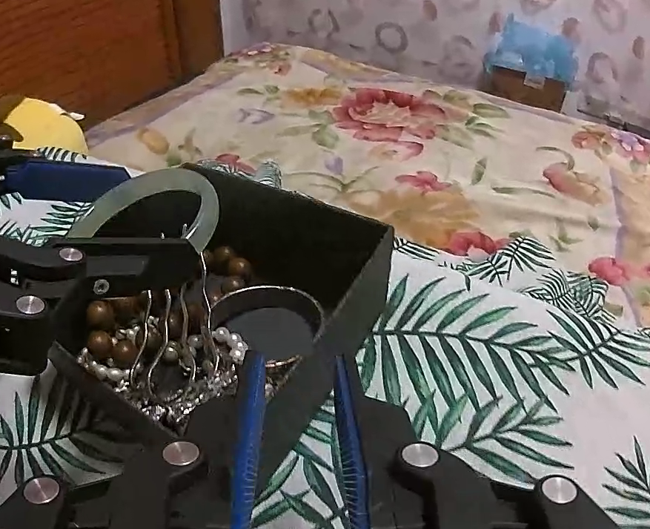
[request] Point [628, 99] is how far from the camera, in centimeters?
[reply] ~150.2 centimeters
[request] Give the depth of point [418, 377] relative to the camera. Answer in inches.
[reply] ~8.3 inches
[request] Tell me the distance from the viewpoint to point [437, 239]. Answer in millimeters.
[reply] ~710 millimeters
